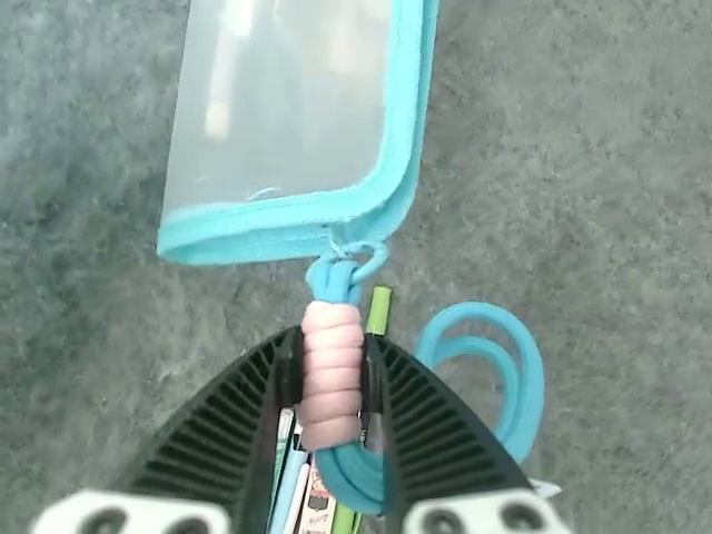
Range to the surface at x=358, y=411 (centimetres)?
Approximately 12.9 centimetres.
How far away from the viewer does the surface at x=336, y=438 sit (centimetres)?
About 12.3 centimetres from the camera.
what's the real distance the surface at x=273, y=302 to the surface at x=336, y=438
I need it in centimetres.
My estimate is 15.0 centimetres.
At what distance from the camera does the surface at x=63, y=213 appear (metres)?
0.251 metres or so.
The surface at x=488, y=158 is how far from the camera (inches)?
I'd say 11.4 inches.
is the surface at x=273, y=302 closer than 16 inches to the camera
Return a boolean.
True
